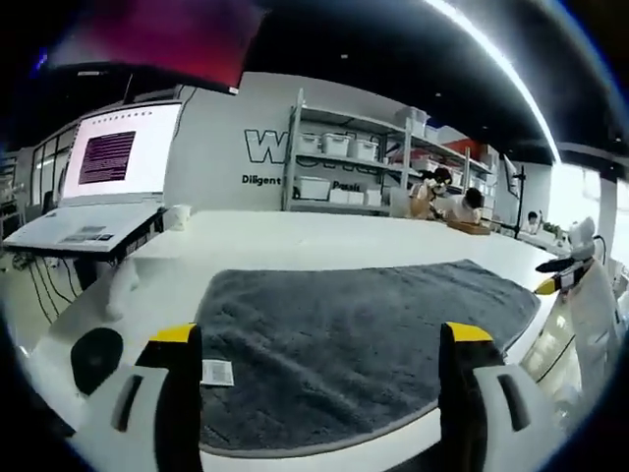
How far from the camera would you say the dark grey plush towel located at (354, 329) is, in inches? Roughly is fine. Roughly 10 in.
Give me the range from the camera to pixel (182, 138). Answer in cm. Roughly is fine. Roughly 215 cm.
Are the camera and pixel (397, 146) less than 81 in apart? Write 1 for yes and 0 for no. 0
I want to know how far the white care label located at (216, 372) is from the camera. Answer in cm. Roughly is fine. Roughly 15 cm.
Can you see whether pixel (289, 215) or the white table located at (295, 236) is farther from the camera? Pixel (289, 215).
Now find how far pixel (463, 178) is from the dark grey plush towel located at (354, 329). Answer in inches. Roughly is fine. Roughly 161 in.
